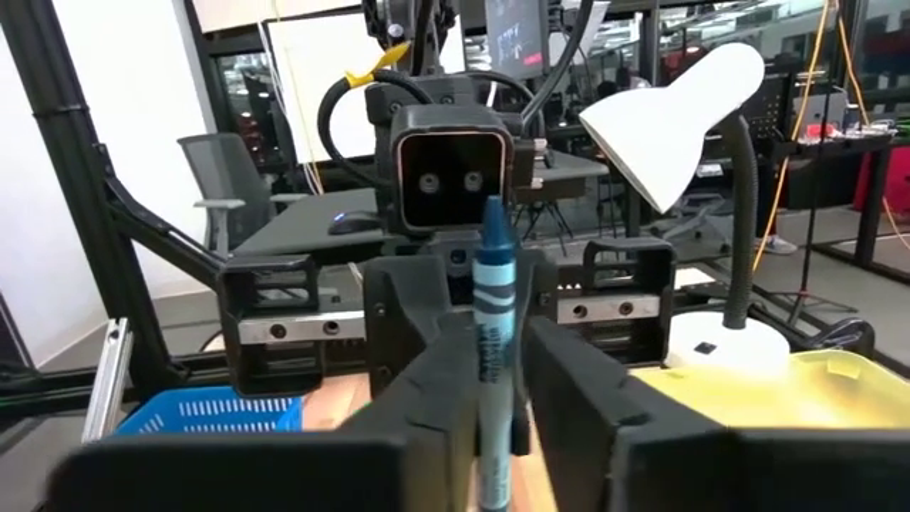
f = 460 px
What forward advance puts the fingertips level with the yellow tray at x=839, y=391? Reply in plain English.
The forward distance from the fingertips along the gripper's axis to the yellow tray is 0.22 meters.

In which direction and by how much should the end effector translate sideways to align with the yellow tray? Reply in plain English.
Centering the tool tip on the yellow tray calls for a sideways translation of 0.30 meters to the right.

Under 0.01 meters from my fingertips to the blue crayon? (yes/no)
no

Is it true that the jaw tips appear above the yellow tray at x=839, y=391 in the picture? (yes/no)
Yes.

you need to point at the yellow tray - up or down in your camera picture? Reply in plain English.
For the fingers to point right at the yellow tray, the wrist-cam view says move down.

